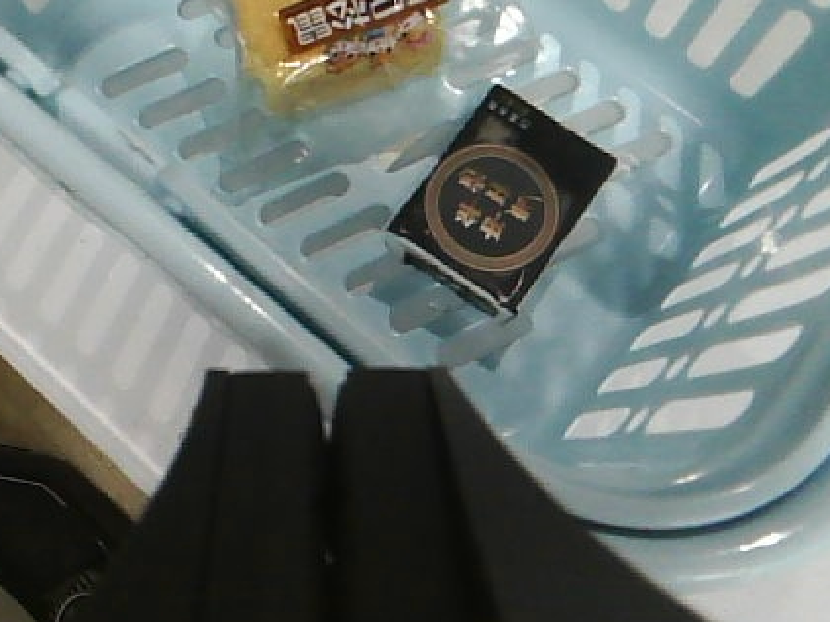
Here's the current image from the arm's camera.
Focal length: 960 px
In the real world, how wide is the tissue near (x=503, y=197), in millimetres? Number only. 53
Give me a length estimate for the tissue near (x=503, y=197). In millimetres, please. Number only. 74
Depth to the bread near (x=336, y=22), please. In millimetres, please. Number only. 357
